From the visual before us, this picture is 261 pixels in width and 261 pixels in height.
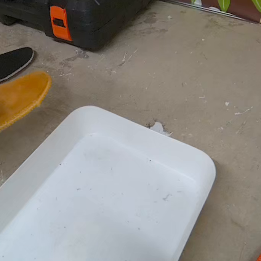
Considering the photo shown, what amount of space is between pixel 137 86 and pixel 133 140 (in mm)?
124

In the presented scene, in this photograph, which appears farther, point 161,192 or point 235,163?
point 235,163

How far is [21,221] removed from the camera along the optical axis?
0.891 ft

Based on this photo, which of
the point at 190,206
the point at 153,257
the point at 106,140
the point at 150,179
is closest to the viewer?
the point at 153,257

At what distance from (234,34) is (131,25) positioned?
0.653 feet

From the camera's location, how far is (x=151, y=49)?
1.573ft

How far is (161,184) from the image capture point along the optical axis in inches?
11.64

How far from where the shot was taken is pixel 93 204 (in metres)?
0.28

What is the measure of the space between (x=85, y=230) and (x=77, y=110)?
138 millimetres

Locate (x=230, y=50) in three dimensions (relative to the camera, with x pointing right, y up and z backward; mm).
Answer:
(175, 131, -468)

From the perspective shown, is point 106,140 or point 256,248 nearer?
point 256,248

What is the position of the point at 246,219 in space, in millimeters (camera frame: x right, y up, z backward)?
(121, -88, -270)

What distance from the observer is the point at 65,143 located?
12.63 inches

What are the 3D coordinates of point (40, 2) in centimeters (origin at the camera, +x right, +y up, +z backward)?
(-15.6, 20.5, -44.8)

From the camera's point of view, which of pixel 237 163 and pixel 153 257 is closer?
pixel 153 257

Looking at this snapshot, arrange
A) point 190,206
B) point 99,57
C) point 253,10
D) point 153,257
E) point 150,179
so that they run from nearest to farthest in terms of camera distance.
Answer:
1. point 153,257
2. point 190,206
3. point 150,179
4. point 99,57
5. point 253,10

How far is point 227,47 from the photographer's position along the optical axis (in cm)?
47.3

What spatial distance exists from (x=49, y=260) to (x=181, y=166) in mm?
168

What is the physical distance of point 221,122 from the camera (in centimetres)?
35.9

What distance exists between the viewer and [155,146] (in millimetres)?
302

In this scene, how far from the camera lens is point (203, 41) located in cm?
48.8

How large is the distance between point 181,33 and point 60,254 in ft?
1.40

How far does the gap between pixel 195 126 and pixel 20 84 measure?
23.8 centimetres
